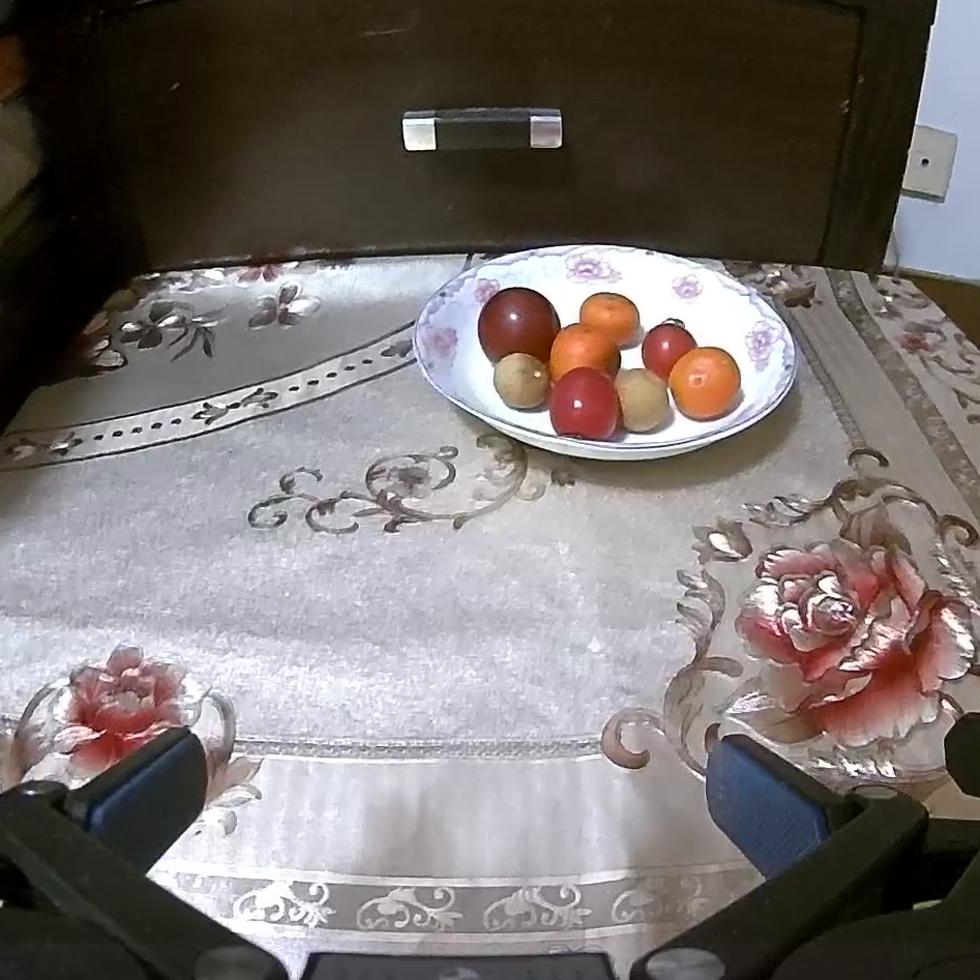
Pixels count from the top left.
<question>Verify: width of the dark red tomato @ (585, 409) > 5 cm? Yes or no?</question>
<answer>no</answer>
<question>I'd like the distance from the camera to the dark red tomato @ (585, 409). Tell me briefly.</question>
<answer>It's about 31.2 cm away.</answer>
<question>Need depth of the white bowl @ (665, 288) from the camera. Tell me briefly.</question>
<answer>Estimated at 39.8 cm.</answer>
